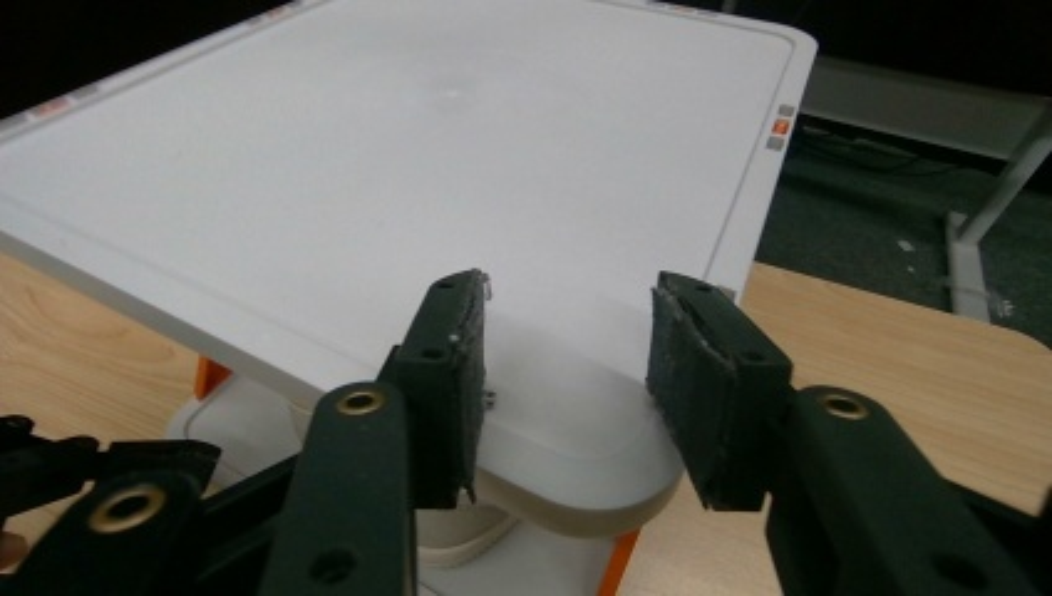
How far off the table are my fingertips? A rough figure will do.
roughly 18 cm

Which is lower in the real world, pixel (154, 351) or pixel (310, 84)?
pixel (154, 351)

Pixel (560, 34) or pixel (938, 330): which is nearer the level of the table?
pixel (938, 330)

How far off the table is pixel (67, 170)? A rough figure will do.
roughly 17 cm

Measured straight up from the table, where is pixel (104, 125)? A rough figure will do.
roughly 17 cm

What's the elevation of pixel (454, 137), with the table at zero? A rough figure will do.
roughly 17 cm

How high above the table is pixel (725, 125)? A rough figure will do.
roughly 17 cm

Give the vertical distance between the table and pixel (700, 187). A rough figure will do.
roughly 17 cm

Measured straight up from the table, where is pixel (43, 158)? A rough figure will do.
roughly 17 cm

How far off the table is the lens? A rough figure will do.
roughly 26 cm

